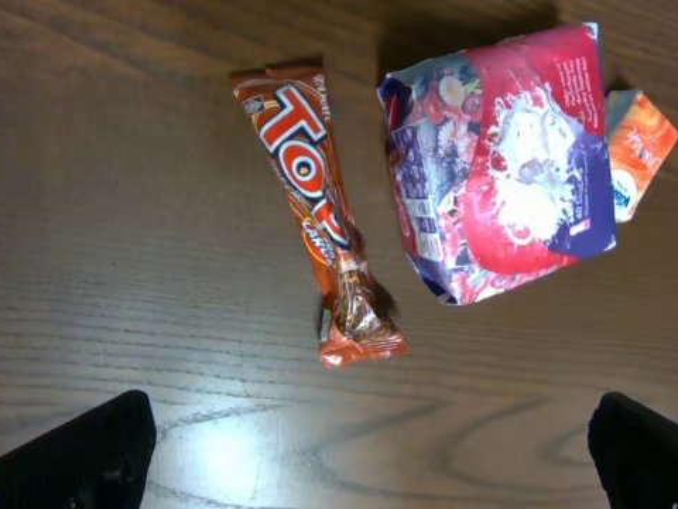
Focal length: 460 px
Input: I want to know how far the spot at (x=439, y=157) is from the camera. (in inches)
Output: 9 inches.
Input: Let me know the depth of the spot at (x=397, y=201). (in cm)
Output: 27 centimetres.
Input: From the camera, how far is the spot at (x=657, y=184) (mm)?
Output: 333 millimetres.
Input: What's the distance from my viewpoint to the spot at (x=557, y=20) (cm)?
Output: 29 centimetres.
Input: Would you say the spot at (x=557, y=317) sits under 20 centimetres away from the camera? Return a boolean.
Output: False
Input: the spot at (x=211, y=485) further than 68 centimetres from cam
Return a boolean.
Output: False
